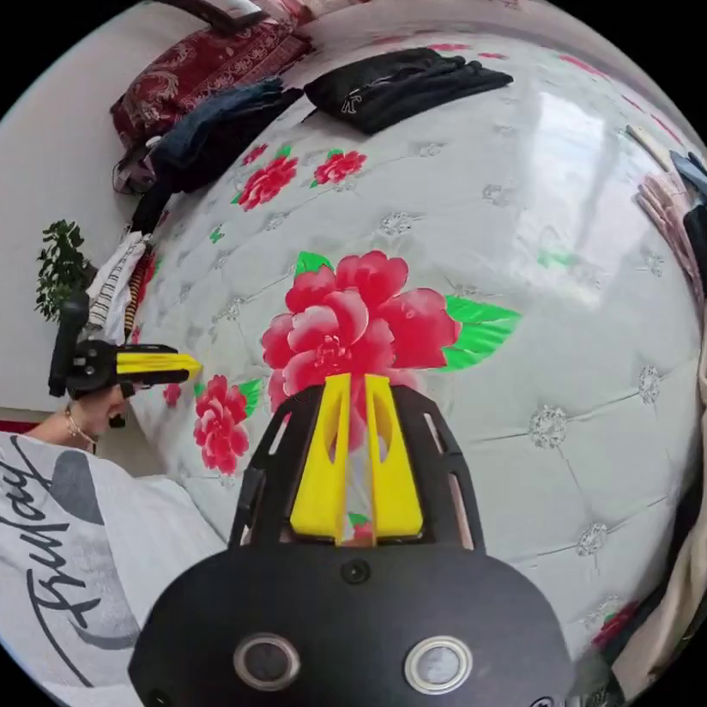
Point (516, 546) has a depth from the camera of 146 mm.
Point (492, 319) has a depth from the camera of 206 mm.
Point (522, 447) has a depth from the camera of 172 mm.
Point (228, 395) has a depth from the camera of 329 mm.
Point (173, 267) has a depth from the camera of 531 mm.
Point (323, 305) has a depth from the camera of 287 mm.
